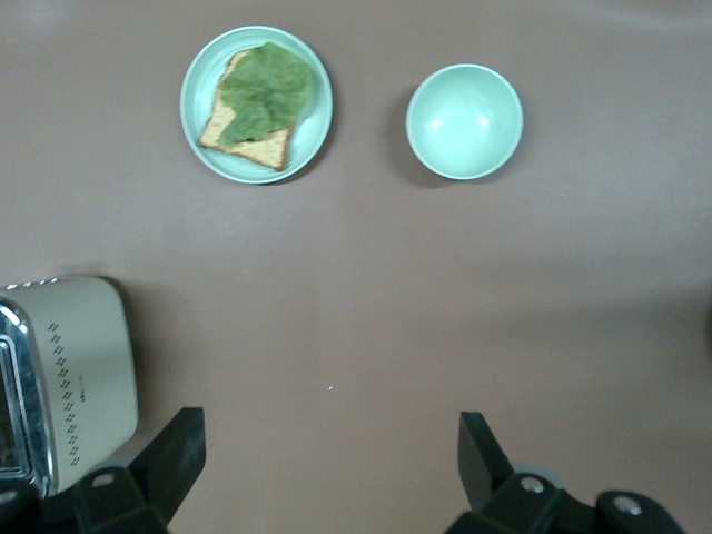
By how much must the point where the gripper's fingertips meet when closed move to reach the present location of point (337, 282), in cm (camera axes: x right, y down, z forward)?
(-2.0, -4.8, 43.1)

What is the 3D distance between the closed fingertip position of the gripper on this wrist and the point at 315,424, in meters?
0.483

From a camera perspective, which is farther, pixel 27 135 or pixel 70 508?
pixel 27 135

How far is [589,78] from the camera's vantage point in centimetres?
55.0

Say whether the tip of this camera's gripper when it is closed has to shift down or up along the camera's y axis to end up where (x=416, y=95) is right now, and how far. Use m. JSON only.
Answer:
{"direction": "up", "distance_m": 0.275}

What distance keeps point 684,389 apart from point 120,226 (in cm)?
81.2

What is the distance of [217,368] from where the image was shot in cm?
61.9

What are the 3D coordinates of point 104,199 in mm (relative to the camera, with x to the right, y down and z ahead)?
(-361, -102, 605)

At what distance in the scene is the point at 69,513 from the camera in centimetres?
9.9

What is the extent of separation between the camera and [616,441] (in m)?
0.592

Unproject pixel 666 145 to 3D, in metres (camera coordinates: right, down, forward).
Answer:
(0.397, -0.163, 0.551)

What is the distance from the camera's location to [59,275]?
0.621 m

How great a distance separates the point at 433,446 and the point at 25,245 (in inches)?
25.81

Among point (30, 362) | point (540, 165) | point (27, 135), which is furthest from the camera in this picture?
point (27, 135)

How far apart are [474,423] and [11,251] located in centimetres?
73.1

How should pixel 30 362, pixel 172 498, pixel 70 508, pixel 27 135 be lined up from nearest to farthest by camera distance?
pixel 70 508 < pixel 172 498 < pixel 30 362 < pixel 27 135

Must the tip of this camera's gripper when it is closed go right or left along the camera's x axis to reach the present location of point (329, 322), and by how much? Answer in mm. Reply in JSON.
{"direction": "left", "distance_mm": 31}

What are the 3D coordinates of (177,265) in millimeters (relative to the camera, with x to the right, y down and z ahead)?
(-258, -9, 608)

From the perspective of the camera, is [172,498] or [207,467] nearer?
[172,498]

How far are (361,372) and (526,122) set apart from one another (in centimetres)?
40.2

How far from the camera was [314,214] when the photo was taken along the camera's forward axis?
58.9 cm

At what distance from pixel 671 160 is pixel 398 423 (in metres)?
0.503

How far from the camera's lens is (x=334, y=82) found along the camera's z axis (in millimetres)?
570

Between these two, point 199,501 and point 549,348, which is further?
point 199,501

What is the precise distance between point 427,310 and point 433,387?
0.358ft

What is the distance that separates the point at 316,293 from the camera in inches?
23.59

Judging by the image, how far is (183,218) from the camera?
23.67 inches
